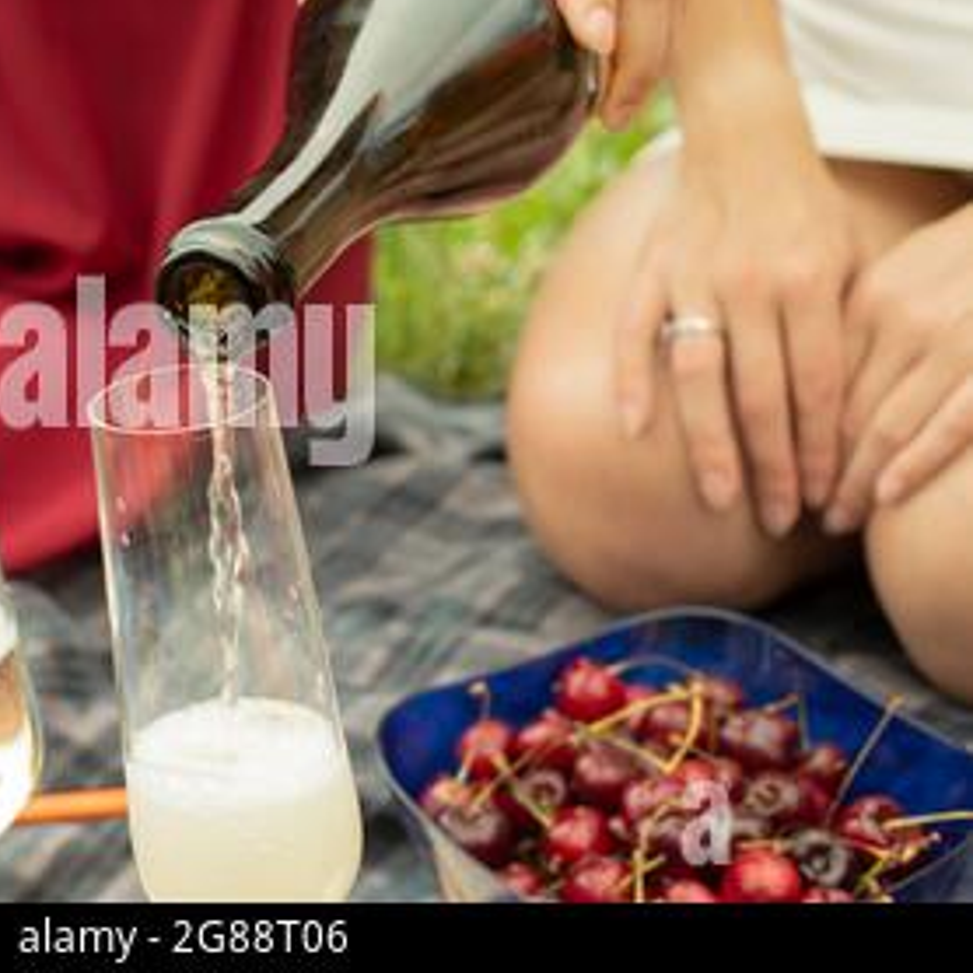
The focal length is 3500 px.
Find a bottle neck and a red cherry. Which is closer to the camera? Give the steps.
Bottle neck: at (225, 267), depth ≈ 82.8 cm
Red cherry: at (876, 827), depth ≈ 100.3 cm
Comparison: 82.8 < 100.3
Closer to the camera: bottle neck
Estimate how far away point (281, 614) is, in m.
0.82
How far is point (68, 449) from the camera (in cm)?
130.2
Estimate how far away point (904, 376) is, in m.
1.11
